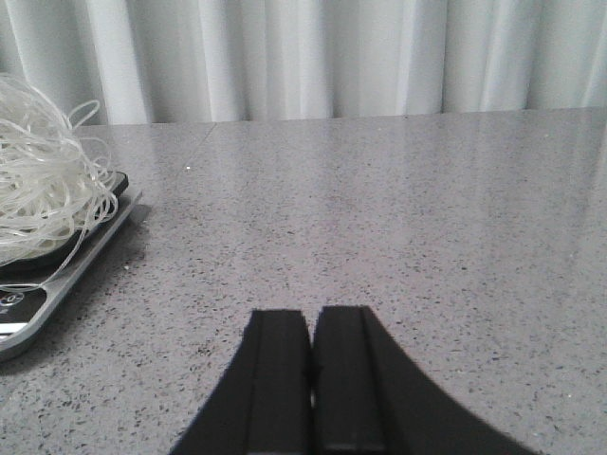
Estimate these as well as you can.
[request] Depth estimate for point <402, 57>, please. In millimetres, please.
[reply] 659 millimetres.
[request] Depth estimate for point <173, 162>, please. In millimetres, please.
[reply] 520 millimetres.
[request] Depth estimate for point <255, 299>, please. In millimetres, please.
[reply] 279 millimetres.
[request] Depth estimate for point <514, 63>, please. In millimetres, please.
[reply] 656 millimetres.
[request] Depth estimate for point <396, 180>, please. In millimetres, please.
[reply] 446 millimetres.
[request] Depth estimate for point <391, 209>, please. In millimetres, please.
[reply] 387 millimetres.
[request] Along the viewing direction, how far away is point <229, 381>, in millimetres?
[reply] 81 millimetres.
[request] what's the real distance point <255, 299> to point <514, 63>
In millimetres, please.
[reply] 562 millimetres.
